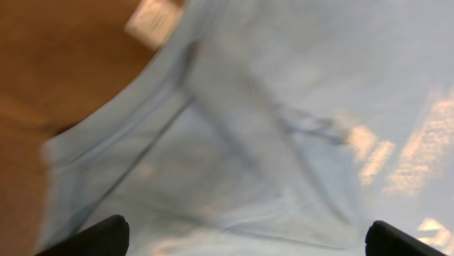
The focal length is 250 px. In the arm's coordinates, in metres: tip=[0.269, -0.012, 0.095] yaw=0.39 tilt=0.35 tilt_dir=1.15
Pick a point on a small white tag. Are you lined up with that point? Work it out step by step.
Small white tag: pixel (150, 26)
Where the gripper would land: (212, 154)
Offset right in the image ≈ -0.039 m
Offset up in the image ≈ 0.090 m
Image right, in the arm's axes = (cos(yaw), sin(yaw)) = (cos(0.39), sin(0.39)) = (0.925, 0.380)
Image up, in the arm's axes = (-sin(yaw), cos(yaw)) = (-0.380, 0.925)
Move = offset right × image right + offset up × image up = -0.039 × (0.925, 0.380) + 0.090 × (-0.380, 0.925) = (-0.070, 0.068) m
Goal = tip + move = (0.269, -0.012) + (-0.070, 0.068) = (0.199, 0.056) m
Length of the move = √((-0.070)² + 0.068²) = 0.098 m
Lined up (within 0.02 m)? 0.098 ≥ 0.02, so no
